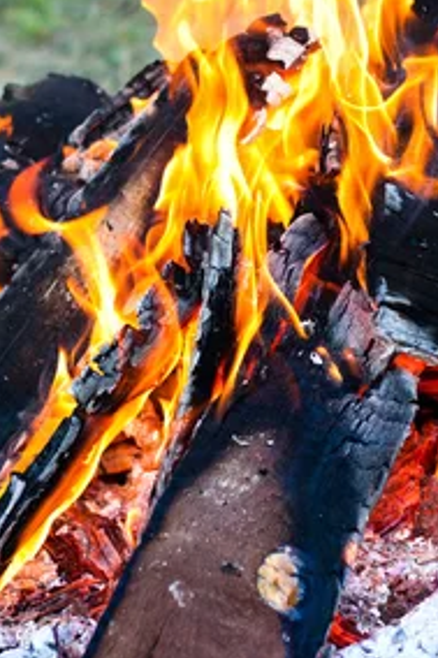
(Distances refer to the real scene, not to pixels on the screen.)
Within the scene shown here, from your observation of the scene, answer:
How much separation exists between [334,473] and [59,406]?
62 cm

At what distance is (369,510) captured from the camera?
274 cm

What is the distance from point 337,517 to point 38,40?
4016 millimetres

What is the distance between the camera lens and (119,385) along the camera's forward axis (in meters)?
2.95

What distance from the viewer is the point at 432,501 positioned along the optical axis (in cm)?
304

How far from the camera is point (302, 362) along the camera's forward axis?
291 cm

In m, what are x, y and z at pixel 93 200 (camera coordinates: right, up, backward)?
(-0.30, 0.30, -3.26)

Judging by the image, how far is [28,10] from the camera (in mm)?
6464

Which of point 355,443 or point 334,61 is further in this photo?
point 334,61

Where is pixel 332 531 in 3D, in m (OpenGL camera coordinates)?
(0.22, -0.39, -2.69)

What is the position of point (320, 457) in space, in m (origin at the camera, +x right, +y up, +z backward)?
(0.20, -0.26, -2.78)

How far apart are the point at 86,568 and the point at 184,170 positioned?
925 mm

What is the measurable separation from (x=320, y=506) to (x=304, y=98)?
101 cm

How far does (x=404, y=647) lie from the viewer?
2.71 m

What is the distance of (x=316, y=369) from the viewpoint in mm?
2889

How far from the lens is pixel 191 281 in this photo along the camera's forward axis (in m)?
3.03

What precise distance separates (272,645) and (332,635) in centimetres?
27

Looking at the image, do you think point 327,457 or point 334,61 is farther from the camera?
point 334,61

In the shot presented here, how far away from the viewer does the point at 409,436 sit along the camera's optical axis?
3.13 meters

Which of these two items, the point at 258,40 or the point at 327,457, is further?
the point at 258,40

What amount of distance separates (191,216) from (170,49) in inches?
28.4
